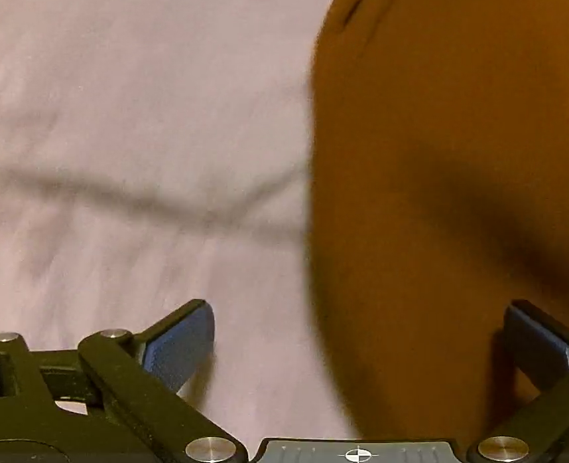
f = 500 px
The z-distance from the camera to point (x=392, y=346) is 153 millimeters.
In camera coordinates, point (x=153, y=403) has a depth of 78 millimeters.
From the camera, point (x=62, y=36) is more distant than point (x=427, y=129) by 65 millimeters.
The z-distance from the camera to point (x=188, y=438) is 69 millimeters.
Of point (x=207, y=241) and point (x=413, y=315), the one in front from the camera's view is point (x=413, y=315).
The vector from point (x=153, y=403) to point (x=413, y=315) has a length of 101 millimeters.
